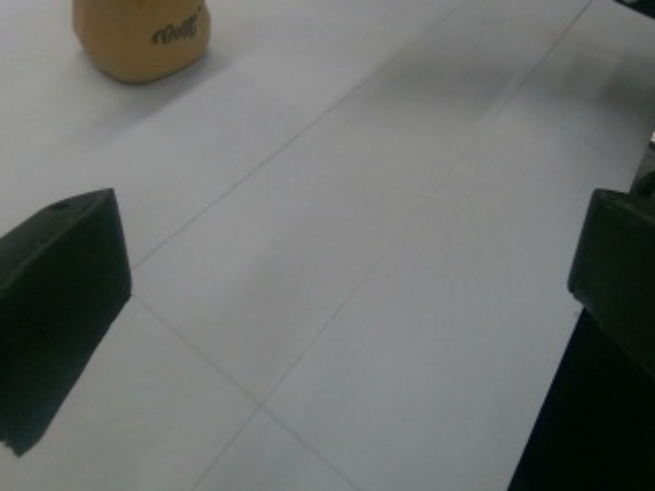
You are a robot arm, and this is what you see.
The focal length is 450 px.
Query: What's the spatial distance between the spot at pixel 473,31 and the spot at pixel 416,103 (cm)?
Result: 12.9 centimeters
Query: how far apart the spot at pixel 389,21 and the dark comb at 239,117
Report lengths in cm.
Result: not in view
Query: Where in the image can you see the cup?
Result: 142,35
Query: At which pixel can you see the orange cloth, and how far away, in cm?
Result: can't see any orange cloth
